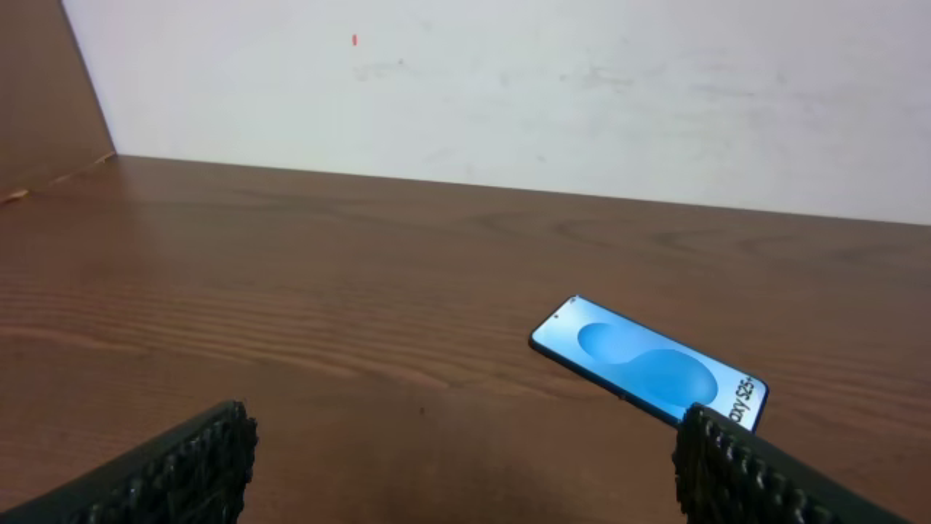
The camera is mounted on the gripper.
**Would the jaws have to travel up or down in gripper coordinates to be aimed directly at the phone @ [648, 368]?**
Down

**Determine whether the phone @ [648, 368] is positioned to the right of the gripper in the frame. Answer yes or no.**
Yes

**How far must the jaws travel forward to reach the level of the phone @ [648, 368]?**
Approx. 0.197 m

